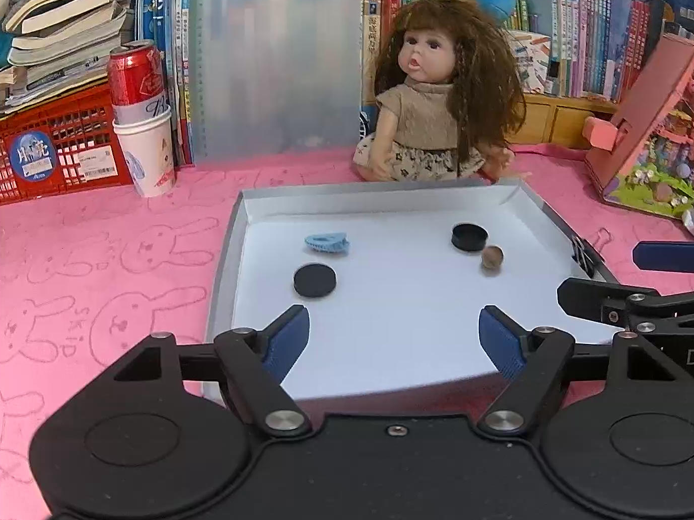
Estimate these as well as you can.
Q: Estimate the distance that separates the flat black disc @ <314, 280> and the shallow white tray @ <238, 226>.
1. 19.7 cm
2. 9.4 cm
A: 2. 9.4 cm
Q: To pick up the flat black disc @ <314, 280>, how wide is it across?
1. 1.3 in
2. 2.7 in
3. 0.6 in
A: 1. 1.3 in
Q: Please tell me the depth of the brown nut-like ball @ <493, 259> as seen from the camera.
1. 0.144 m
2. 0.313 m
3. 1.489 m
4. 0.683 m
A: 2. 0.313 m
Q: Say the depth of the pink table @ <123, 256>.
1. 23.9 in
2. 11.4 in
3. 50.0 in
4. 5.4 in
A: 2. 11.4 in
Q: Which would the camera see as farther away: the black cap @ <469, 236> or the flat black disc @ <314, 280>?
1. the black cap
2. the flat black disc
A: 1. the black cap
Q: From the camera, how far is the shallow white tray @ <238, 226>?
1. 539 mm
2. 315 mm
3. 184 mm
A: 2. 315 mm
